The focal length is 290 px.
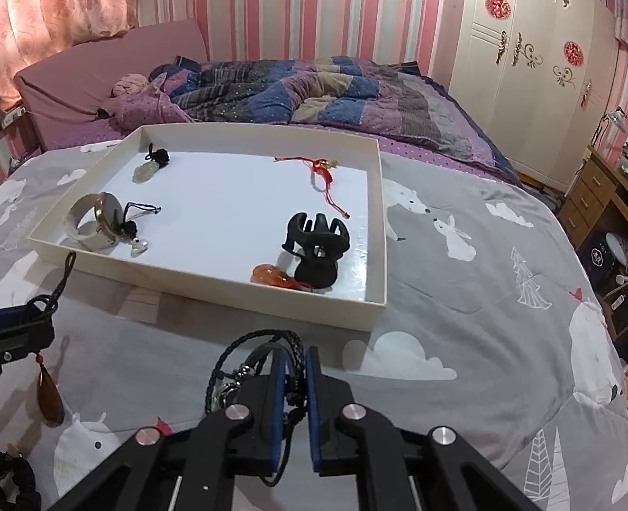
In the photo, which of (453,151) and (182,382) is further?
(453,151)

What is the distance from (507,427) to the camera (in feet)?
0.473

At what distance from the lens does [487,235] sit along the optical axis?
27.7 centimetres

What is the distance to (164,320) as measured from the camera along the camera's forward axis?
18.2 centimetres

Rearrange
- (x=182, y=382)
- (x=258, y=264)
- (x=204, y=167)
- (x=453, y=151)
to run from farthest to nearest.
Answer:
(x=453, y=151) → (x=204, y=167) → (x=258, y=264) → (x=182, y=382)

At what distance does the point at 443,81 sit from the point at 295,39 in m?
1.351

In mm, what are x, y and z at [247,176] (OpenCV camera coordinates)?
(-72, -88, 308)

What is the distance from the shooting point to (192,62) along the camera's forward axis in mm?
1915

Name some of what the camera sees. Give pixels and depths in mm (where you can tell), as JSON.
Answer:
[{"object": "grey patterned bedspread", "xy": [459, 300], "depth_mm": 216}, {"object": "amber stone", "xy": [50, 397]}, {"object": "quilt", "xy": [293, 91], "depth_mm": 1059}, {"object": "black scrunchie", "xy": [11, 487]}]

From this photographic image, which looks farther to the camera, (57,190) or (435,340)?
(57,190)

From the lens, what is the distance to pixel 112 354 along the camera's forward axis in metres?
0.158

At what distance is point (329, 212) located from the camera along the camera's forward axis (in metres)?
0.275

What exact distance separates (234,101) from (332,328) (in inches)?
47.86

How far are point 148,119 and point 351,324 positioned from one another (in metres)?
1.193

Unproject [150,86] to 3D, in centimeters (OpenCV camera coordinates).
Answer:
(-76.6, -84.2, 107.8)

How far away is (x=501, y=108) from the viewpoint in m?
1.756

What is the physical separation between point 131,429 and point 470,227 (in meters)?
0.345

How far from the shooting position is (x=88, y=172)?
0.842 ft
